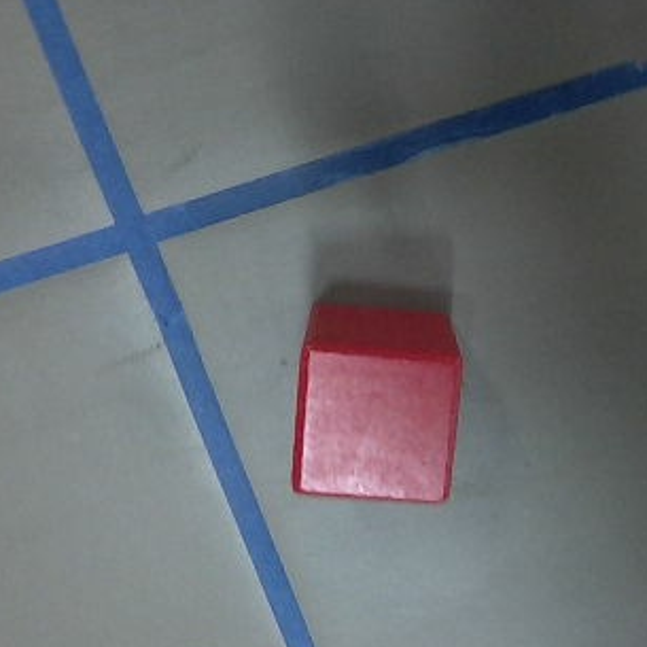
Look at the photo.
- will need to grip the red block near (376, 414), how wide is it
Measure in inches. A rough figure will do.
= 2
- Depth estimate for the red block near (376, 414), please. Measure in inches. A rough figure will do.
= 12
